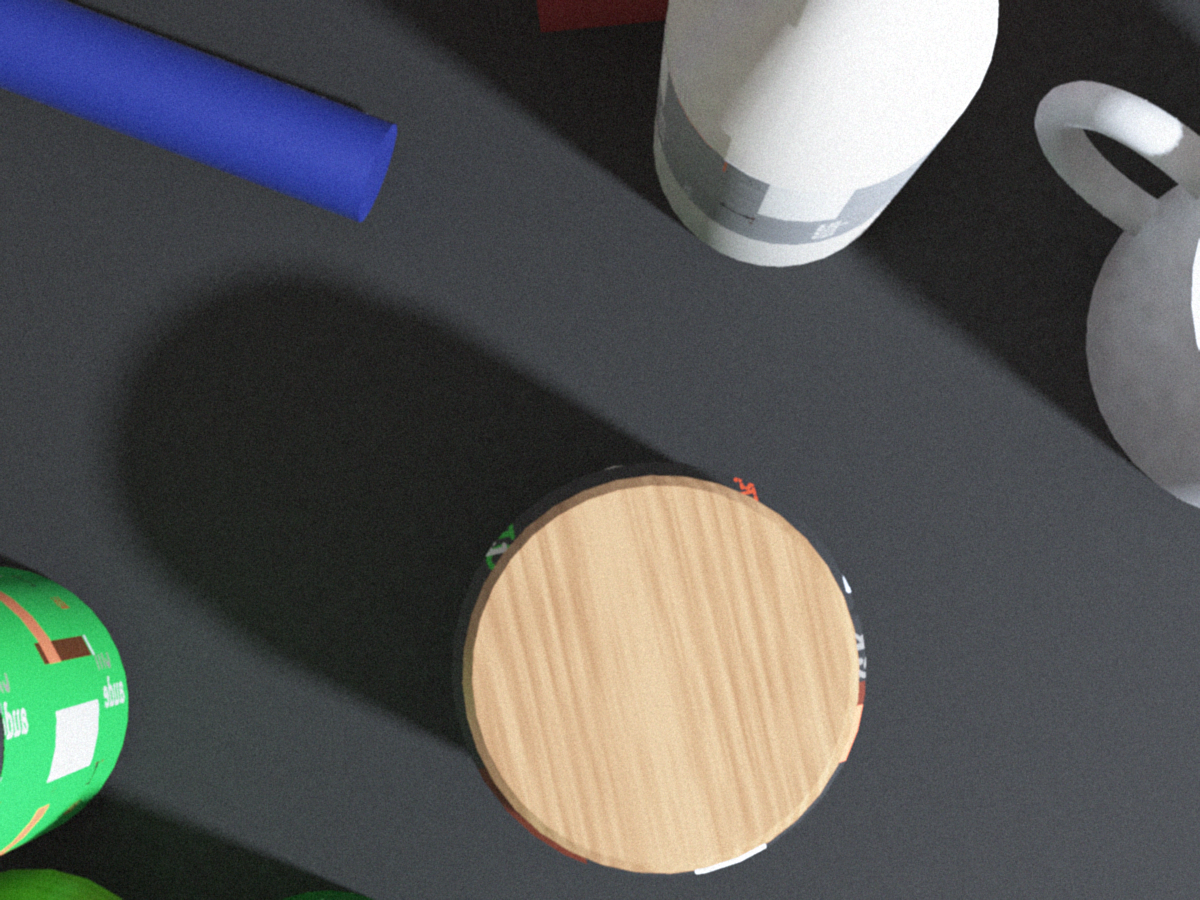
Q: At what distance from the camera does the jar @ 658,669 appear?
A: Around 443 millimeters
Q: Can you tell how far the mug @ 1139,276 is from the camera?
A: Around 505 millimeters
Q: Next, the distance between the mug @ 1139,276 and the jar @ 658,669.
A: Around 148 millimeters
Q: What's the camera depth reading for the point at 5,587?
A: Around 501 millimeters
